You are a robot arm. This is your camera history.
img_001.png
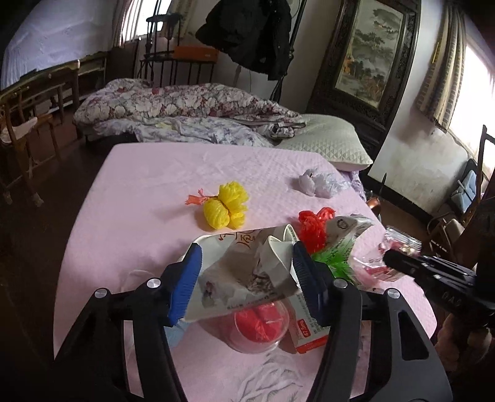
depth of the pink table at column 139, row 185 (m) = 0.236
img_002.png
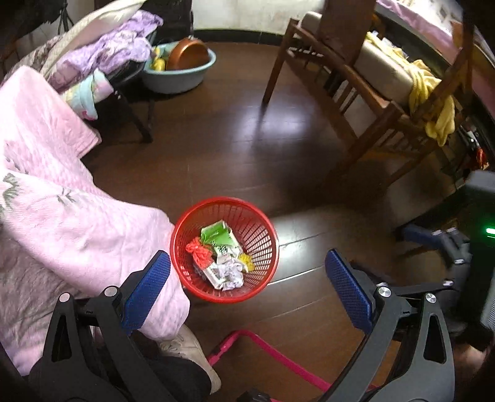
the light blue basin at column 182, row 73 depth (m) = 0.610
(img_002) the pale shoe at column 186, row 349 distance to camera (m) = 0.323
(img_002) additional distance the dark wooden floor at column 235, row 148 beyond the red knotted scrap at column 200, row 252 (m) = 0.285
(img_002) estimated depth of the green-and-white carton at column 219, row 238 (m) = 0.397
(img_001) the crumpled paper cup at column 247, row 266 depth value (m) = 0.116
